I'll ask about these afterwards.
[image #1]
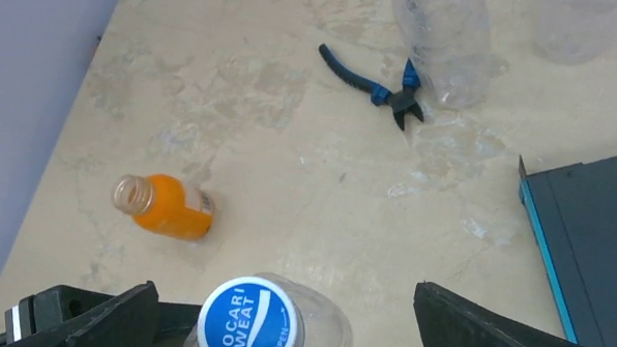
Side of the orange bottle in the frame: left.
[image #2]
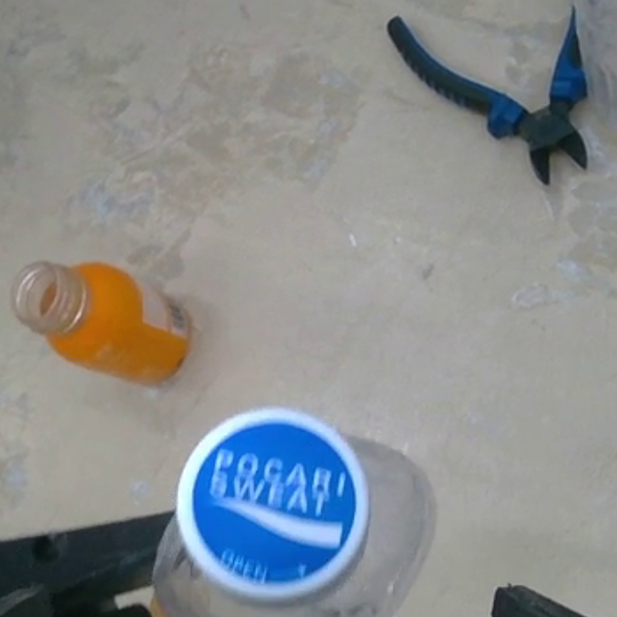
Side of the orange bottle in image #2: left.
